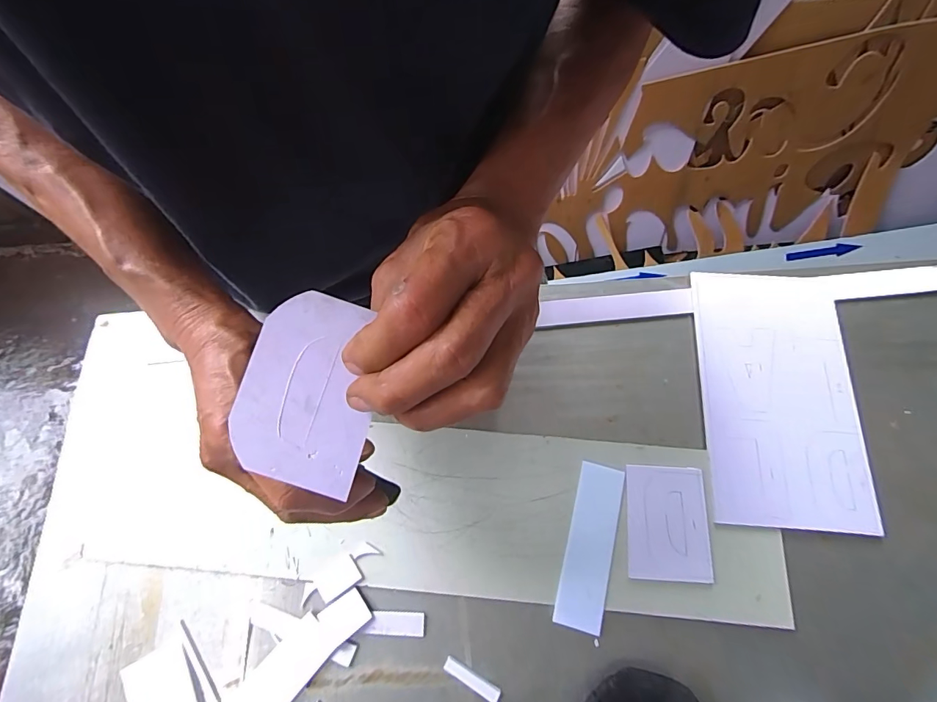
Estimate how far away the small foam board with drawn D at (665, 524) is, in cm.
38.0
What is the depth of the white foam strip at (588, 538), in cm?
37.6
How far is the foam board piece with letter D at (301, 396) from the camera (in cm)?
18.8
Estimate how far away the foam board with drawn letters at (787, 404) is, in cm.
41.4
